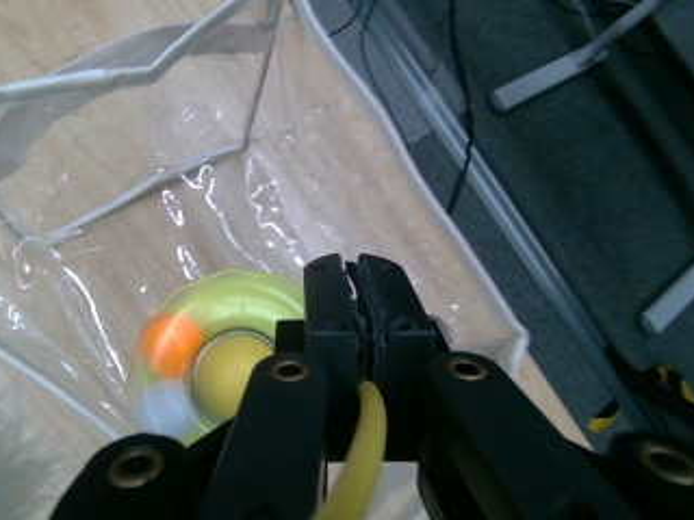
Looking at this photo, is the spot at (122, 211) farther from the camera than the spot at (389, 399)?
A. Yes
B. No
A.

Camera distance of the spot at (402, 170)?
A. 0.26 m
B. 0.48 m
B.

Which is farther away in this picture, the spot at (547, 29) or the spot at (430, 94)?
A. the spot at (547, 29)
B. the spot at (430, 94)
A.

